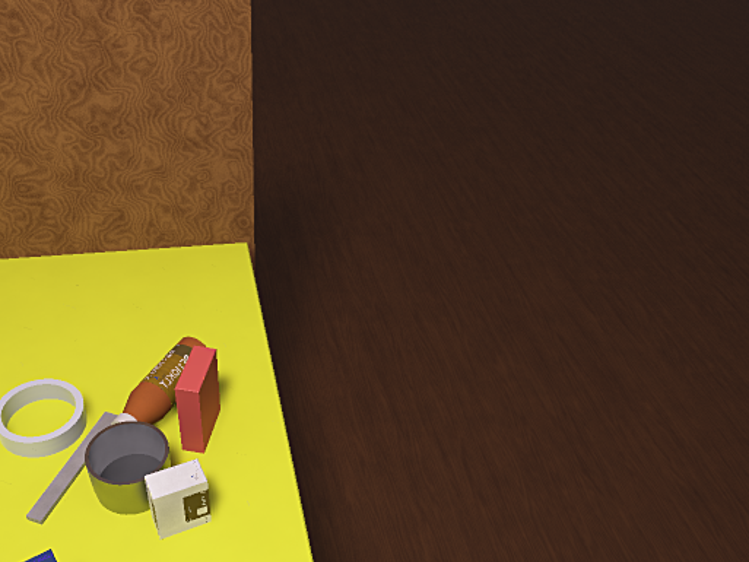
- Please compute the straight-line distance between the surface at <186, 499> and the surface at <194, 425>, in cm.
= 9.5
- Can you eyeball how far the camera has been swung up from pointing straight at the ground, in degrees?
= 53
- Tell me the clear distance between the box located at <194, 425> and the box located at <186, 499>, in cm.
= 5.9
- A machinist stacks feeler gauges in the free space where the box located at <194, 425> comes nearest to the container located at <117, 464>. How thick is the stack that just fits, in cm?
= 2.3
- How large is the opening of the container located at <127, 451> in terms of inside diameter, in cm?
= 7.2
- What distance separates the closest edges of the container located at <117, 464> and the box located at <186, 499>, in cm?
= 0.7
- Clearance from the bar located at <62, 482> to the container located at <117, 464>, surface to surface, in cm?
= 1.9
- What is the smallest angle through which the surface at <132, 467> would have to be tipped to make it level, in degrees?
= 0
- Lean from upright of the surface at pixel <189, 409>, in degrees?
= 0
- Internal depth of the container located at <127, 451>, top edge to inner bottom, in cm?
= 4.6
